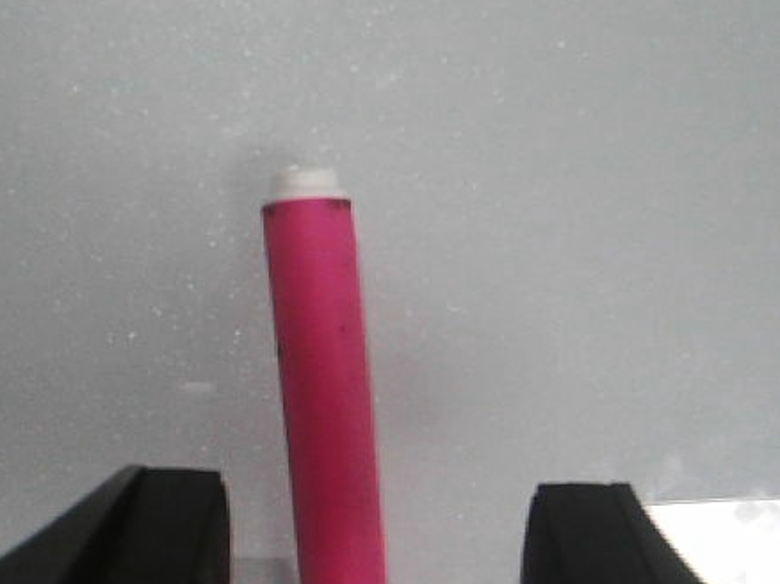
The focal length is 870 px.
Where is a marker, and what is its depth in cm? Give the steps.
Location: (308, 225)
Opposite edges: (289, 459), (374, 450)
Span in pixels = sqrt((374 - 289)^2 + (459 - 450)^2) = 85 px
Physical span ≈ 1.5 cm
Depth = focal length * physical span / span in pixels = 870 * 1.5 / 85 = 15.4 cm
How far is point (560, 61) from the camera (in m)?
0.166
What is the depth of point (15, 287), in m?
0.161
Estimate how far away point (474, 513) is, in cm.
16.7
